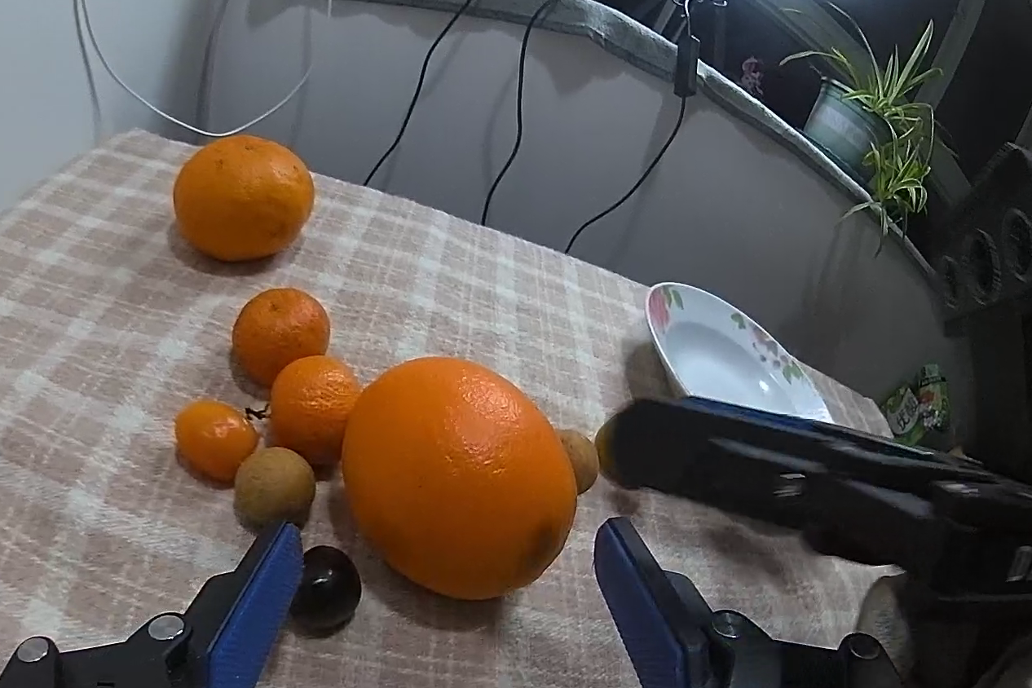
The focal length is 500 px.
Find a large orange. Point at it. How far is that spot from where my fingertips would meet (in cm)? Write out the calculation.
Where the fingertips would meet: pixel (450, 523), depth ~ 13.1 cm
Large orange: pixel (458, 478), depth ~ 12.3 cm
Ahead = object depth - fingertip depth = 12.3 - 13.1 = -0.8 cm
Right of the fingertips ~ 0.2 cm
Down from the fingertips ~ -1.4 cm
Distance = sqrt(ahead**2 + right**2 + down**2) = sqrt((-0.8)**2 + 0.2**2 + (-1.4)**2) = 1.6 cm
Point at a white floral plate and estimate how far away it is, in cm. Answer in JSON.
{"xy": [716, 354], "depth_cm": 32.5}
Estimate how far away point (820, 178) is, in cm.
44.6
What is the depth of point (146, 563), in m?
0.12
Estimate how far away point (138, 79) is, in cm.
29.3
